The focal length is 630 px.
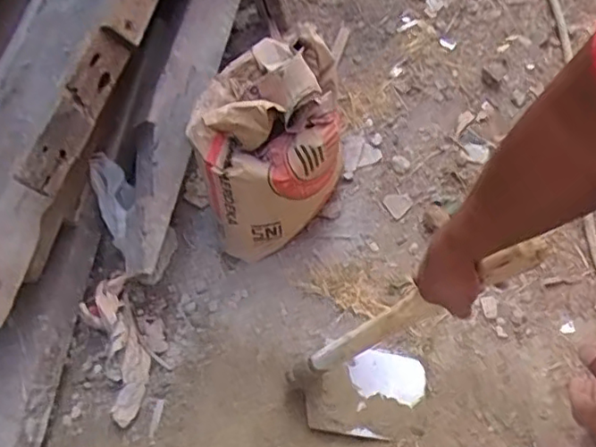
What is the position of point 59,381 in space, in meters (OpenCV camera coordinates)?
(-0.459, 0.304, 1.212)

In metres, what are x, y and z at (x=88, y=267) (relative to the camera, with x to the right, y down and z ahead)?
(-0.438, 0.093, 1.319)

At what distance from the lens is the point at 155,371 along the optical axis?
1229 mm

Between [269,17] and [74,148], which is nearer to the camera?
[74,148]

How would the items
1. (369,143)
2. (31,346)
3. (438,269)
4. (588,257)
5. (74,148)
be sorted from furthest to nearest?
(369,143), (588,257), (31,346), (74,148), (438,269)

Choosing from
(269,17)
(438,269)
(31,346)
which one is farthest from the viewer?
(269,17)

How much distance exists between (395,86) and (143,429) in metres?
1.021

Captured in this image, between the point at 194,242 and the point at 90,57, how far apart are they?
1.431 feet

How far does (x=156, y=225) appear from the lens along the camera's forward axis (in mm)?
1188

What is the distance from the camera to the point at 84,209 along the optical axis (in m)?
1.330

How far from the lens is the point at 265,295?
1.313 meters

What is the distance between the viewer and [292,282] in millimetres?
1325

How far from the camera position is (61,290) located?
125.8 centimetres

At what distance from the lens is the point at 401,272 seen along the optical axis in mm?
1340

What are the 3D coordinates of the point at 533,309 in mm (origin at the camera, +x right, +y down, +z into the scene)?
(484, 178, 1286)

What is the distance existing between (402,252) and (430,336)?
0.659 ft

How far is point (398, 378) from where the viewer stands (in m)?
1.211

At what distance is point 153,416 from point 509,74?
3.970 feet

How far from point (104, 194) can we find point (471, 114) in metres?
0.911

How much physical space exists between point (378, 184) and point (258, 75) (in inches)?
16.63

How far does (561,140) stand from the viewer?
18.24 inches

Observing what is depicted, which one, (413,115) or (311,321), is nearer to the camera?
(311,321)

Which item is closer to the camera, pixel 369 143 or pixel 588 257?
pixel 588 257
